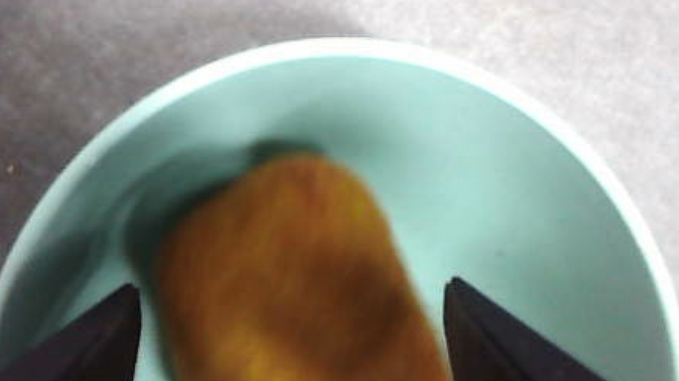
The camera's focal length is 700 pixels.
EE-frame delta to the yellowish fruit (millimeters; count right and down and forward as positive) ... (0, 7, 0)
